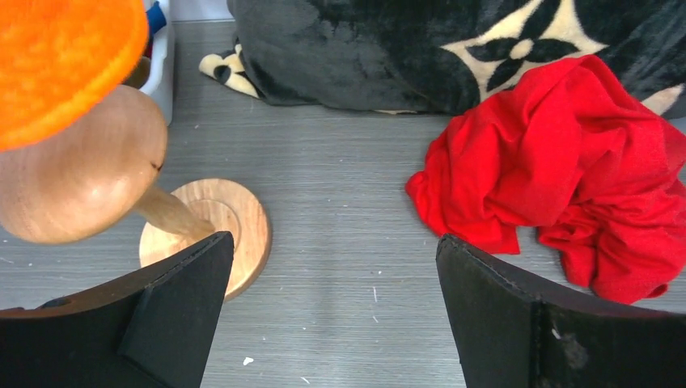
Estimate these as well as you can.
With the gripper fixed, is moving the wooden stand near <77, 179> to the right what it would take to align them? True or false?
true
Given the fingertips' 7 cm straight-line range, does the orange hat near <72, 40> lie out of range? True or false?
true
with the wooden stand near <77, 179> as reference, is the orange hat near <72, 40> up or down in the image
up
